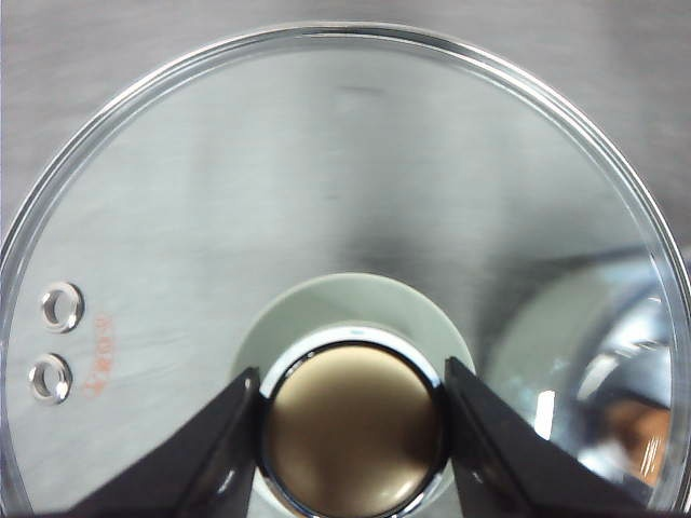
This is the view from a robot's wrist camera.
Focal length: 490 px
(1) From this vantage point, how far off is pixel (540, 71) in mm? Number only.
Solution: 427
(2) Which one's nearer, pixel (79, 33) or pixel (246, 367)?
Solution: pixel (246, 367)
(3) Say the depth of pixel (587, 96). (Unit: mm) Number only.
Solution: 423
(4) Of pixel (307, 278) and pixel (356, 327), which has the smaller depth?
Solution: pixel (356, 327)
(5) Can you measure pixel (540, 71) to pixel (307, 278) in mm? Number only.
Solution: 269
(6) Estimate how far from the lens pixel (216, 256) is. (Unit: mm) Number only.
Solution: 402
